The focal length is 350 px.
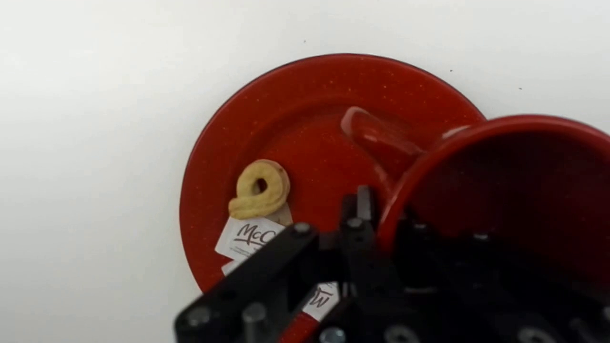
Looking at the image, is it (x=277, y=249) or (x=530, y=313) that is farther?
(x=277, y=249)

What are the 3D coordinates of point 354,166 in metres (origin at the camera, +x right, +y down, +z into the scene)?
(0.040, -0.005, 0.282)

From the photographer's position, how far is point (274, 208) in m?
0.287

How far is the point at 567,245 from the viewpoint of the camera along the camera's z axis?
0.176m

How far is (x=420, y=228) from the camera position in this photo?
12.8 centimetres

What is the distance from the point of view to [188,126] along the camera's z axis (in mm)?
292

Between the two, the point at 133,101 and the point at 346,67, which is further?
the point at 133,101

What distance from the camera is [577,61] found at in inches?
9.97

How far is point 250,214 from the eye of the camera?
0.290m

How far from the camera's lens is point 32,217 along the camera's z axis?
0.325 metres

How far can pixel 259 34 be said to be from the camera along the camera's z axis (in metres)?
0.270

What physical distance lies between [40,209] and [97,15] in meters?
0.182

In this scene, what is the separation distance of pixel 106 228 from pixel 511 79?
36.2cm

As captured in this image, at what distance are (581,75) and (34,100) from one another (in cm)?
43.6

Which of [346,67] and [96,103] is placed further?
[96,103]

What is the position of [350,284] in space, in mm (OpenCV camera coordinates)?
(13, 32, 98)

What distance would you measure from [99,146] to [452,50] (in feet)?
0.979

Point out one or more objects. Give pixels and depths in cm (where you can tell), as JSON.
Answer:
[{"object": "ring-shaped biscuit", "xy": [263, 187]}, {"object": "plate", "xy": [267, 90], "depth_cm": 27.0}, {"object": "mug", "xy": [547, 123], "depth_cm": 12.3}]
